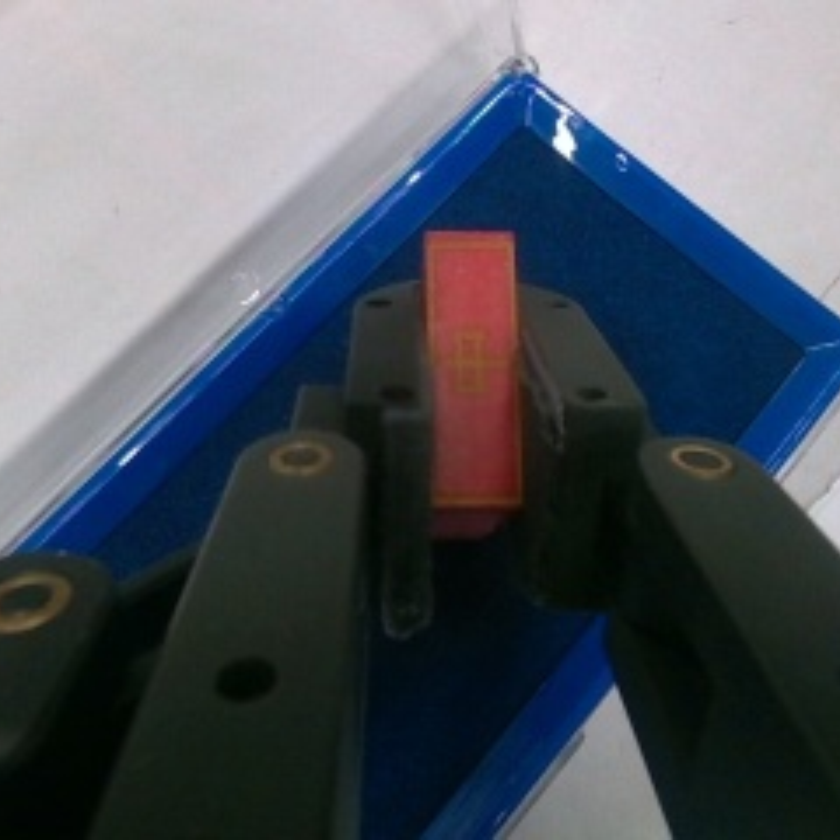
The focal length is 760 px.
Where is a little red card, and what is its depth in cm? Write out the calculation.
Pixel: (474, 376)
Opposite edges: (466, 231), (480, 535)
Size in pixels = √((480 − 466)² + (535 − 231)²) = 304 px
Actual size ≈ 4.2 cm
Distance = focal length × actual size ÷ size in pixels = 760 × 4.2 ÷ 304 = 10.5 cm
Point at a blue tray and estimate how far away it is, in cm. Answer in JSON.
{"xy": [715, 299], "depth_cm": 13.5}
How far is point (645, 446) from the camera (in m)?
0.083
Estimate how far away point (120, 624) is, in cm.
6.6
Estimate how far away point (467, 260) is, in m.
0.104
